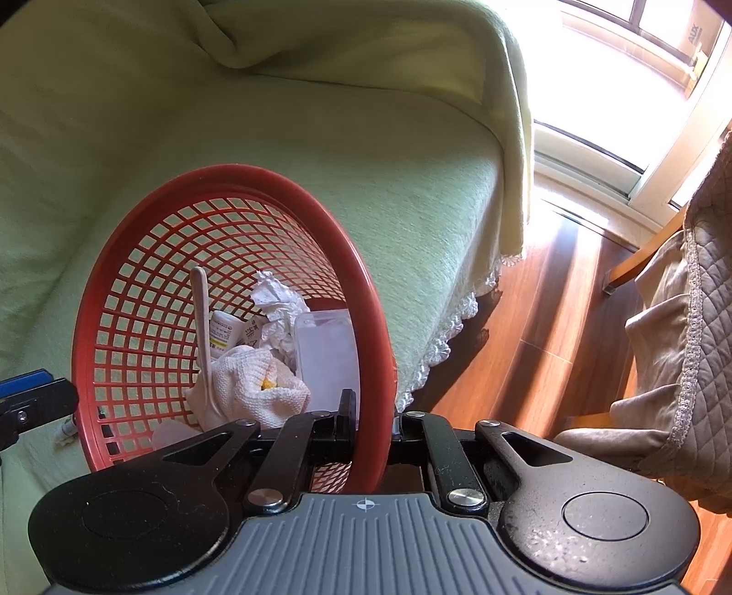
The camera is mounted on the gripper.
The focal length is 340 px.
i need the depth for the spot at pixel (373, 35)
35.2 centimeters
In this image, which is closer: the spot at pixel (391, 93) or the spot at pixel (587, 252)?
the spot at pixel (391, 93)
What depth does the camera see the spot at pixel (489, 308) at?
70.4 centimeters
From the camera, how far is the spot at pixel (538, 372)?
65.1 centimeters
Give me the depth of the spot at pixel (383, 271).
34.2 centimeters
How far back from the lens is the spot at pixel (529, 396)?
64.2 centimeters
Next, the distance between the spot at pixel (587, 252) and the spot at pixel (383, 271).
65.1 centimeters
